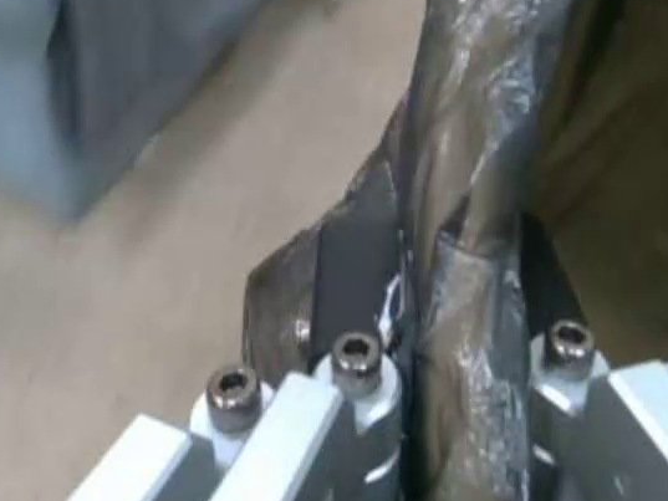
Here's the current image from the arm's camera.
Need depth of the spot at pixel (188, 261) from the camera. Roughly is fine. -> ~23 in.
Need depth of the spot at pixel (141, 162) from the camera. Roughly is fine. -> ~25 in.
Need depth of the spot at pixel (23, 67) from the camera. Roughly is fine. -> ~19 in.
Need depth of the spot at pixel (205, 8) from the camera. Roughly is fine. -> ~22 in.
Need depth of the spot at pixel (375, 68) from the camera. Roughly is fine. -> ~33 in.
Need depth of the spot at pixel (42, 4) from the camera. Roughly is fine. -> ~17 in.
